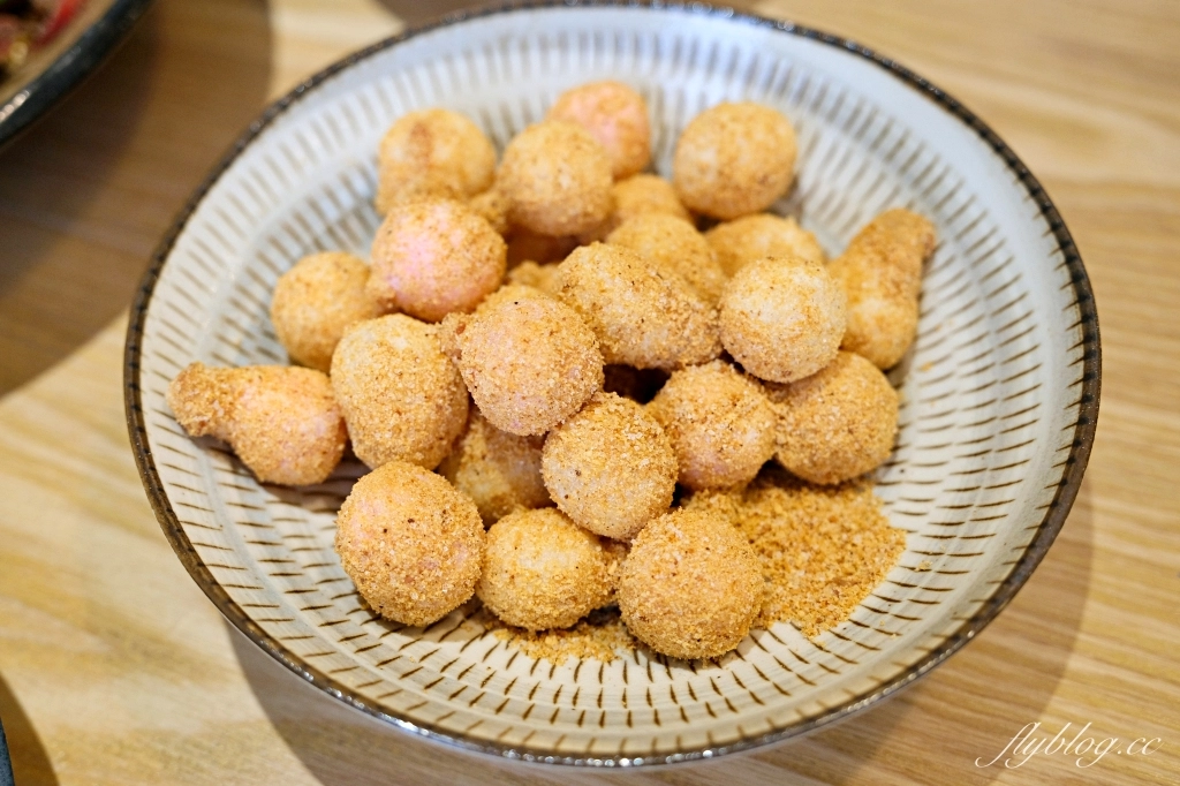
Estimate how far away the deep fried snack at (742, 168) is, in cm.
32.5
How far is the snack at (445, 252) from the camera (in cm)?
33.7
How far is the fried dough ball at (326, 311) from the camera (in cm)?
35.3
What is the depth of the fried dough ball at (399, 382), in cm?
28.9
